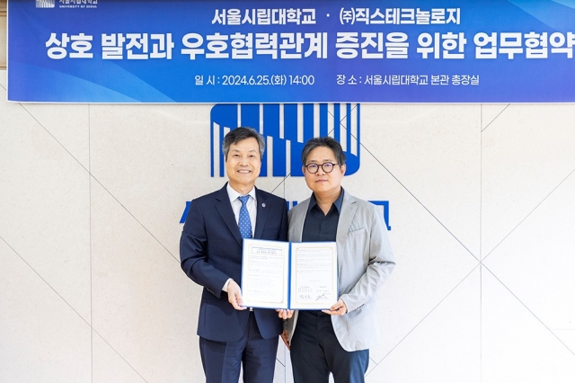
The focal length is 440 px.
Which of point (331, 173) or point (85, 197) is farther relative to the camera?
point (85, 197)

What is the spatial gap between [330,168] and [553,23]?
166 cm

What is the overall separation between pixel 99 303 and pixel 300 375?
1.34 m

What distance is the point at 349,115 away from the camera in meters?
2.51

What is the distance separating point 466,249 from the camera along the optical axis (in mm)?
2531

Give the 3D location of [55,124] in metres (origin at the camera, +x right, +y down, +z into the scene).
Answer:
(-1.36, -0.39, 2.57)

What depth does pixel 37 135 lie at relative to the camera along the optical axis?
257cm

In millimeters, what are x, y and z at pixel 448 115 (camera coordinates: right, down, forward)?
(928, -437, 2516)

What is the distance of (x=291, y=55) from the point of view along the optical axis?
247 centimetres

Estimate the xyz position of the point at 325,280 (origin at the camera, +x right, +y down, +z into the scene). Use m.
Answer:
(0.16, 0.37, 1.81)

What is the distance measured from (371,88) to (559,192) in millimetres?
1245

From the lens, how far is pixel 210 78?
2.48 metres

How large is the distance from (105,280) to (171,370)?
0.66 m

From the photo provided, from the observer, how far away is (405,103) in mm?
2506

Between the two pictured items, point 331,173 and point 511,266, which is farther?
point 511,266

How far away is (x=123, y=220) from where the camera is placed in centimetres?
257

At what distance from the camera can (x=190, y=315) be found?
257cm

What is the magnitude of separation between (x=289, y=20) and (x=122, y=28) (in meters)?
0.96

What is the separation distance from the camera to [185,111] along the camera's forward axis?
8.29ft

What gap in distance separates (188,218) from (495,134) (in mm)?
1797

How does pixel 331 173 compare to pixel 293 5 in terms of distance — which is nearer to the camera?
pixel 331 173
